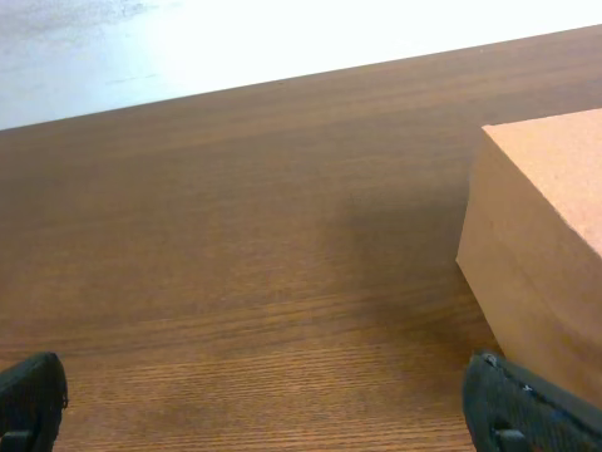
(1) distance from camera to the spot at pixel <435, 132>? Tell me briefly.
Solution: I'd estimate 16.2 inches.
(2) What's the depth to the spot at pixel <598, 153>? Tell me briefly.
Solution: Around 7.3 inches.
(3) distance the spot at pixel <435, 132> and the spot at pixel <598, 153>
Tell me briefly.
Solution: I'd say 9.2 inches.
